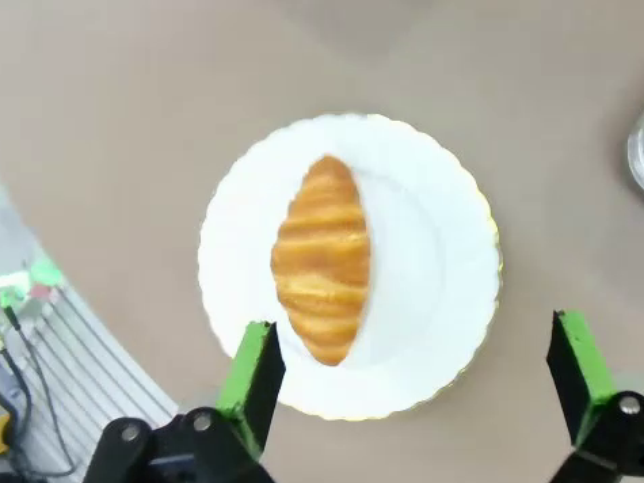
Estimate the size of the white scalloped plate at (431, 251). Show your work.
Real size ≈ 22.3 cm
Edge pixels: (349, 114), (349, 419)
Size in the image = 419 - 114 = 305 px
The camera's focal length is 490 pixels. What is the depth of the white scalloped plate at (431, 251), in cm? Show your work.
Distance from the camera = focal length · real size / size in the image = 490 · 22.3 / 305 = 35.8 cm
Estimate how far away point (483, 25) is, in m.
0.352
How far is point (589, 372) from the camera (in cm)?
10.3
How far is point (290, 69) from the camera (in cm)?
36.8
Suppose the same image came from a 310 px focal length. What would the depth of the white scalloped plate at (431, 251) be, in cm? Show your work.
Distance from the camera = focal length · real size / size in the image = 310 · 22.3 / 305 = 22.7 cm
